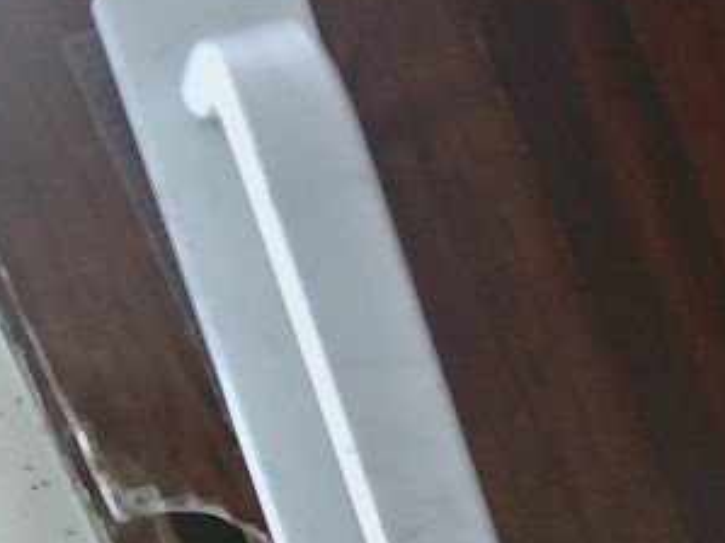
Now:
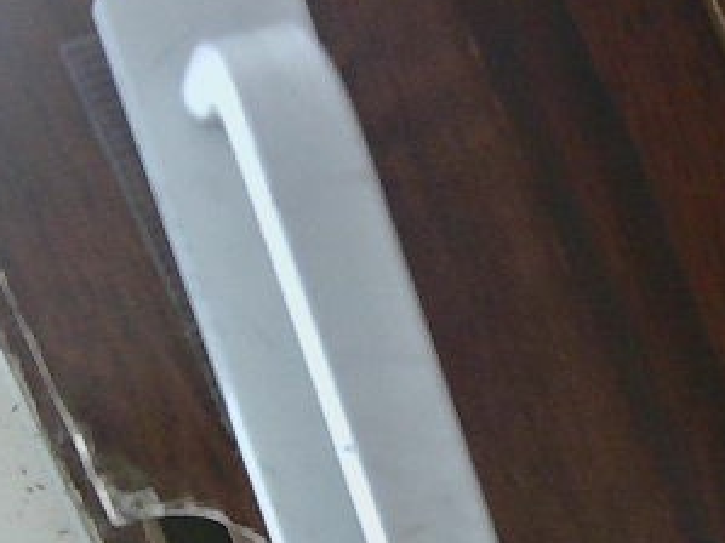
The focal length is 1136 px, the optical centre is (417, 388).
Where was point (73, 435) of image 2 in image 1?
[76, 431]
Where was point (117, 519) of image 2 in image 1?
[120, 516]
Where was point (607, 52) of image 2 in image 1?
[649, 25]
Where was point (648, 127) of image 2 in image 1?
[692, 106]
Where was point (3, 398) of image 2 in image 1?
[7, 390]
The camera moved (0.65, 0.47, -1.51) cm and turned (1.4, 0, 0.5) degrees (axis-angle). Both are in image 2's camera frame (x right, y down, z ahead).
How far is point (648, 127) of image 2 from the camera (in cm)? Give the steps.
In image 1: (692, 106)
Lens distortion: small
Without the rotation = (692, 106) rotated by (-1.4, 0, -0.5) degrees = (688, 133)
Parallax in x = 688 - 648 = 40 px
Pixels from centre = 688 - 417 = 271 px
Depth = (focal length × move right - pixels from centre × move ahead) / parallax = (1136 × 0.65 - 271 × (-1.51)) / 40 = (738.4 - (-409.21)) / 40 = 1147.61 / 40 = 28.7 cm
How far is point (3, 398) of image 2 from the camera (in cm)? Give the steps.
In image 1: (7, 390)
Lens distortion: small
Without the rotation = (7, 390) rotated by (-1.4, 0, -0.5) degrees = (7, 421)
Parallax in y = 421 - 398 = 23 px
Pixels from centre = 421 - 388 = 33 px
Depth = (focal length × move down - pixels from centre × move ahead) / parallax = (1136 × 0.47 - 33 × (-1.51)) / 23 = (533.92 - (-49.83)) / 23 = 583.75 / 23 = 25.4 cm
